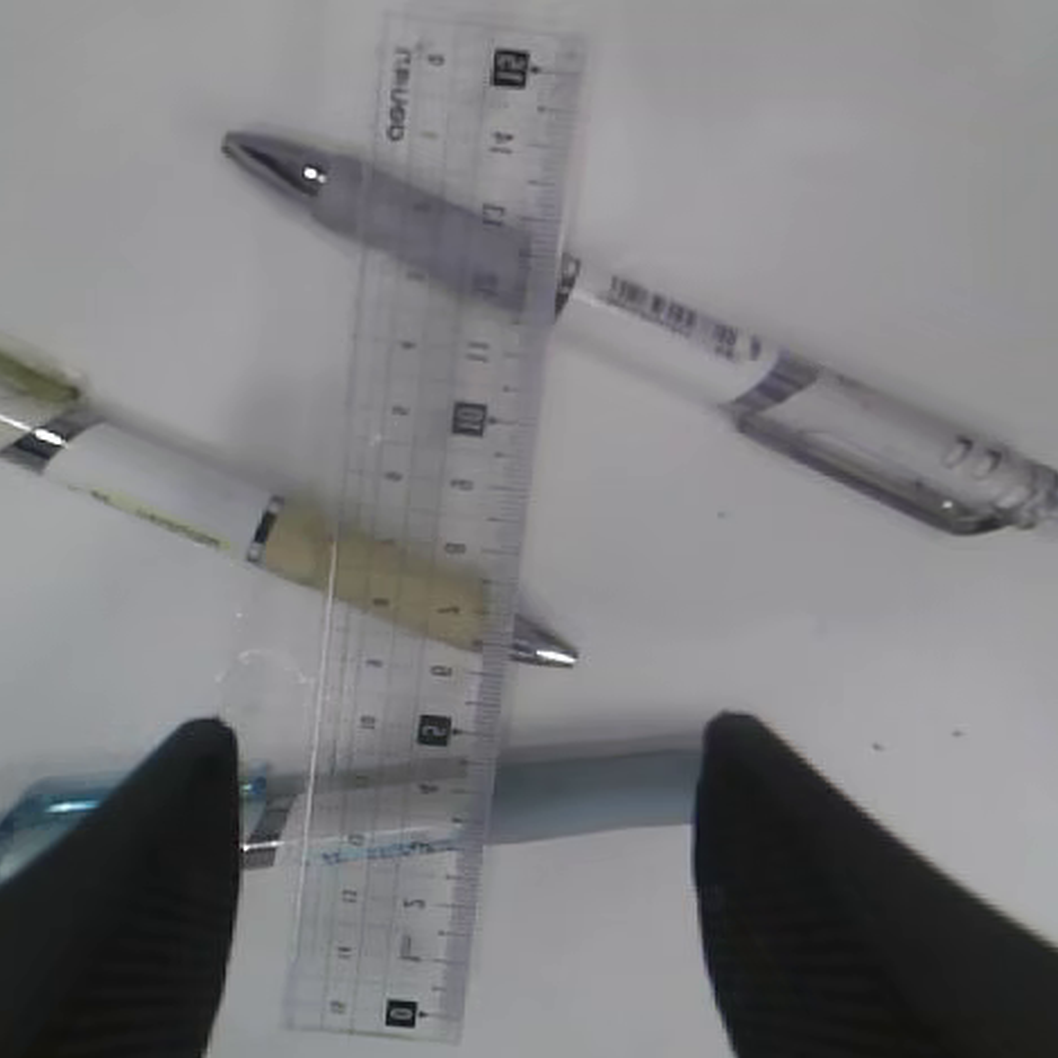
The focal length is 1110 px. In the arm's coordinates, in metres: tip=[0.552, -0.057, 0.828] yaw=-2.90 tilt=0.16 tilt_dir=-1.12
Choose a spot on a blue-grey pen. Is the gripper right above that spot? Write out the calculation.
Blue-grey pen: pixel (402, 817)
Spot straight below the gripper: (474, 644)
Offset right in the picture ≈ -0.011 m
Offset up in the picture ≈ -0.028 m
Picture right, in the arm's axes = (cos(yaw), sin(yaw)) = (cos(-2.90), sin(-2.90)) = (-0.971, -0.239)
Picture up, in the arm's axes = (-sin(yaw), cos(yaw)) = (0.239, -0.971)
Move = offset right · picture right + offset up · picture up = -0.011 · (-0.971, -0.239) + (-0.028) · (0.239, -0.971) = (0.004, 0.030) m
Goal = tip + move = (0.552, -0.057) + (0.004, 0.030) = (0.556, -0.027) m
Length of the move = √(0.004² + 0.030²) = 0.030 m
Lined up (within 0.02 m)? 0.030 ≥ 0.02, so no
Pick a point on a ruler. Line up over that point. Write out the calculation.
Ruler: pixel (436, 542)
Spot straight below the gripper: (474, 644)
Offset right in the picture ≈ -0.006 m
Offset up in the picture ≈ 0.016 m
Picture right, in the arm's axes = (cos(yaw), sin(yaw)) = (cos(-2.90), sin(-2.90)) = (-0.971, -0.239)
Picture up, in the arm's axes = (-sin(yaw), cos(yaw)) = (0.239, -0.971)
Move = offset right · picture right + offset up · picture up = -0.006 · (-0.971, -0.239) + 0.016 · (0.239, -0.971) = (0.010, -0.014) m
Goal = tip + move = (0.552, -0.057) + (0.010, -0.014) = (0.562, -0.071) m
Length of the move = √(0.010² + (-0.014)²) = 0.017 m
Already lined up (within 0.02 m)? 0.017 < 0.02, so yes
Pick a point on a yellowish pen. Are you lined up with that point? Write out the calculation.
Yellowish pen: pixel (154, 486)
Spot straight below the gripper: (474, 644)
Offset right in the picture ≈ -0.047 m
Offset up in the picture ≈ 0.025 m
Picture right, in the arm's axes = (cos(yaw), sin(yaw)) = (cos(-2.90), sin(-2.90)) = (-0.971, -0.239)
Picture up, in the arm's axes = (-sin(yaw), cos(yaw)) = (0.239, -0.971)
Move = offset right · picture right + offset up · picture up = -0.047 · (-0.971, -0.239) + 0.025 · (0.239, -0.971) = (0.052, -0.013) m
Goal = tip + move = (0.552, -0.057) + (0.052, -0.013) = (0.604, -0.070) m
Length of the move = √(0.052² + (-0.013)²) = 0.054 m
Lined up (within 0.02 m)? 0.054 ≥ 0.02, so no
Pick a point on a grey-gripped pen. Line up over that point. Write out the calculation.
Grey-gripped pen: pixel (673, 339)
Spot straight below the gripper: (474, 644)
Offset right in the picture ≈ 0.028 m
Offset up in the picture ≈ 0.047 m
Picture right, in the arm's axes = (cos(yaw), sin(yaw)) = (cos(-2.90), sin(-2.90)) = (-0.971, -0.239)
Picture up, in the arm's axes = (-sin(yaw), cos(yaw)) = (0.239, -0.971)
Move = offset right · picture right + offset up · picture up = 0.028 · (-0.971, -0.239) + 0.047 · (0.239, -0.971) = (-0.016, -0.052) m
Goal = tip + move = (0.552, -0.057) + (-0.016, -0.052) = (0.536, -0.109) m
Length of the move = √((-0.016)² + (-0.052)²) = 0.054 m
Already lined up (within 0.02 m)? 0.054 ≥ 0.02, so no
